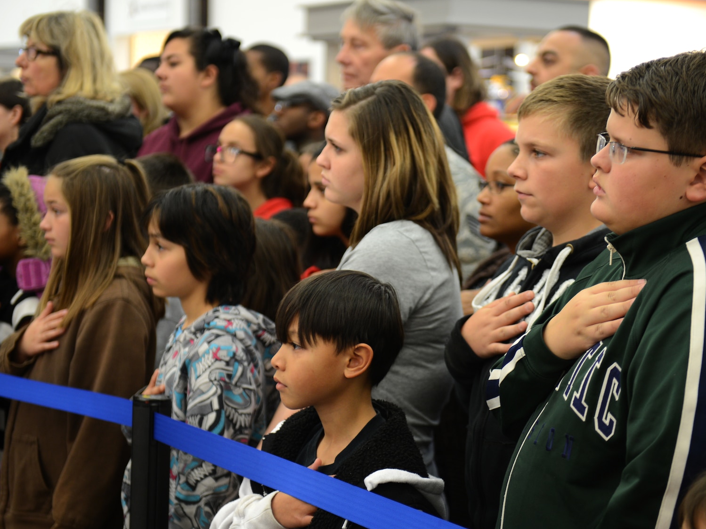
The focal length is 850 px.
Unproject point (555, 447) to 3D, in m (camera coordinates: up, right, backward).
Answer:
(-0.32, 0.36, -1.49)

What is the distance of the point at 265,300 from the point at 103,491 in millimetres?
765

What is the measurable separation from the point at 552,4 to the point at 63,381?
228 inches

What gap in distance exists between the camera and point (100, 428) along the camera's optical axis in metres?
2.60

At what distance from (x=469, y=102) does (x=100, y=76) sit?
202cm

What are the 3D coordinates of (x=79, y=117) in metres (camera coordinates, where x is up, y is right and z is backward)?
(0.67, -1.25, -3.93)

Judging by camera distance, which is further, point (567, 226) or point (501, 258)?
point (501, 258)

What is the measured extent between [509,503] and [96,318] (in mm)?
1585

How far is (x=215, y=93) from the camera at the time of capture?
458 cm

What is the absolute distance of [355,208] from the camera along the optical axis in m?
2.53

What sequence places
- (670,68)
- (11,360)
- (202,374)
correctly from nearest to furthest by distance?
(670,68) → (202,374) → (11,360)

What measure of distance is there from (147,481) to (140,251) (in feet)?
3.30

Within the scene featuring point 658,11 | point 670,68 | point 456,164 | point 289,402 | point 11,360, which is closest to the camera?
point 670,68

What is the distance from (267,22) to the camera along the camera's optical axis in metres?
13.6

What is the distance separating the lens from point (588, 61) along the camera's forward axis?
14.2ft

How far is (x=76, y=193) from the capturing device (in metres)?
2.85

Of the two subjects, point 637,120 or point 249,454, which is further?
point 249,454

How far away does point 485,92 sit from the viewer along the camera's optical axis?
506cm

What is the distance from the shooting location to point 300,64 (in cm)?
1281

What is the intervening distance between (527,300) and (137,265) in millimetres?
1464

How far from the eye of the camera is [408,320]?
2342mm

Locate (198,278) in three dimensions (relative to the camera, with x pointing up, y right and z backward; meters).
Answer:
(-0.04, -0.47, -2.56)

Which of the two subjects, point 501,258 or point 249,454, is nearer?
point 249,454
